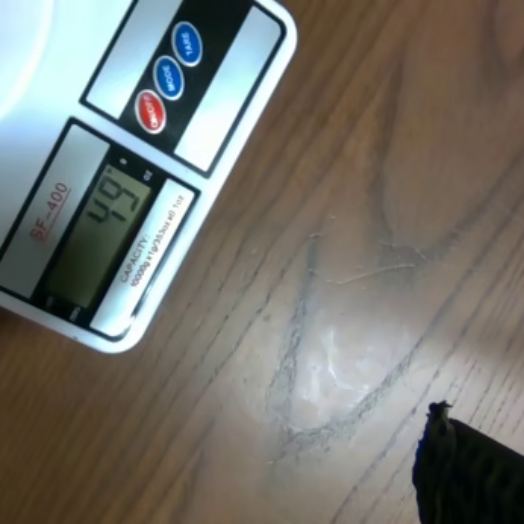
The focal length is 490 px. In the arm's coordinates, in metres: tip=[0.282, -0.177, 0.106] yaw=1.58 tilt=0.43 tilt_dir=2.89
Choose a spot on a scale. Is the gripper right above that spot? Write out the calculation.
Scale: pixel (53, 220)
Spot straight below the gripper: (155, 340)
Offset right in the image ≈ -0.040 m
Offset up in the image ≈ 0.049 m
Image right, in the arm's axes = (cos(yaw), sin(yaw)) = (cos(1.58), sin(1.58)) = (-0.009, 1.000)
Image up, in the arm's axes = (-sin(yaw), cos(yaw)) = (-1.000, -0.009)
Move = offset right × image right + offset up × image up = -0.040 × (-0.009, 1.000) + 0.049 × (-1.000, -0.009) = (-0.049, -0.040) m
Goal = tip + move = (0.282, -0.177) + (-0.049, -0.040) = (0.233, -0.217) m
Distance to move = √((-0.049)² + (-0.040)²) = 0.063 m
Lined up (within 0.02 m)? 0.063 ≥ 0.02, so no
